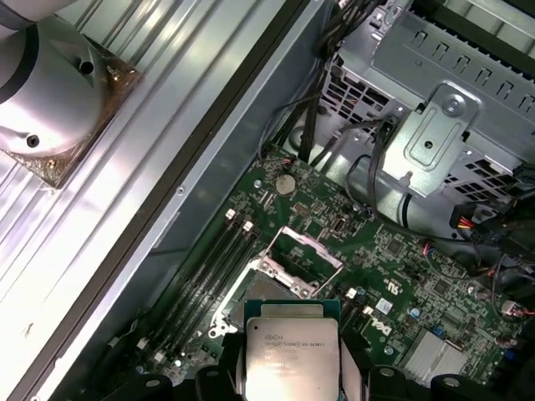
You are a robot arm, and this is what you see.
### How far do you reckon the green motherboard at (398, 304) is from the metal drive bracket at (424, 149)? Report lengths in inches. Tell me briefly.
About 6.1 in, straight-line.

### Could a parallel gripper set to 4 in close around the metal drive bracket at (424, 149)? Yes or no?
Yes.

### the depth at the green motherboard at (398, 304)? Report lengths in inches. Tell me briefly.
12.5 in or so.

### Give me the longest visible dimension of the metal drive bracket at (424, 149). Report lengths in inches. Answer in a sentence.
I'd say 3.3 in.

